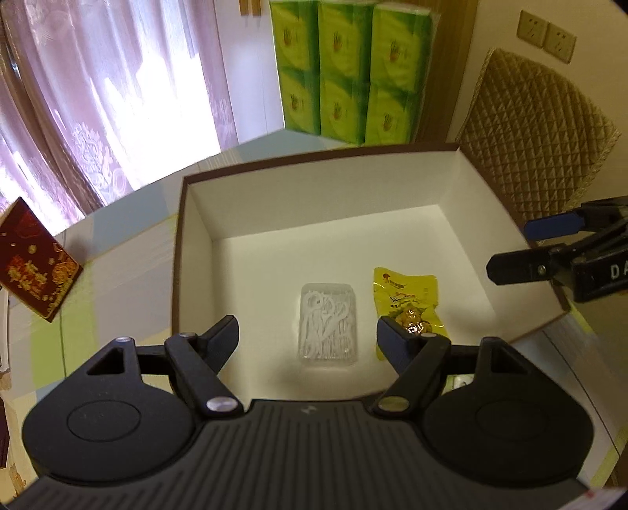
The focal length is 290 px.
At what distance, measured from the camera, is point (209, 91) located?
1.093m

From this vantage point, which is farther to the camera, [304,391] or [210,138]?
[210,138]

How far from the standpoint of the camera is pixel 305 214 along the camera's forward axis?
1.198 ft

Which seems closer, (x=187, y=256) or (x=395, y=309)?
(x=187, y=256)

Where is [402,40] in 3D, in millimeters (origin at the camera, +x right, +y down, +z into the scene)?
(127, -282, 306)

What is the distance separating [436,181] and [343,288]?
0.647 feet

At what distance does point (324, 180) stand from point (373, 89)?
0.642 ft

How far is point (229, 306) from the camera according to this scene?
12.46 inches

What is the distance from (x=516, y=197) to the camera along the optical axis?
0.657 meters

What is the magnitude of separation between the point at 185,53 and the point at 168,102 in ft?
0.757

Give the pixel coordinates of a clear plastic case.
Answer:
(328, 321)

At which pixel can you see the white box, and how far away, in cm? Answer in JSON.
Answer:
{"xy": [314, 195], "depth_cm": 34.2}

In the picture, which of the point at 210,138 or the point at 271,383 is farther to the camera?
the point at 210,138

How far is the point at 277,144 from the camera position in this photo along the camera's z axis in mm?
499

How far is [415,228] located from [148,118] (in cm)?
119.6

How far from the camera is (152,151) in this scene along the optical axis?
117.1 cm

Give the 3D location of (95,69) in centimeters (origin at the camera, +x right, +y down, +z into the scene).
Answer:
(-82.4, -70.3, 74.2)

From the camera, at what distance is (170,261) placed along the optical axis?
356mm

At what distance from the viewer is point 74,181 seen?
91.9 centimetres

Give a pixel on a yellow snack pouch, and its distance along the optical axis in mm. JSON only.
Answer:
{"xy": [406, 302], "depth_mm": 304}
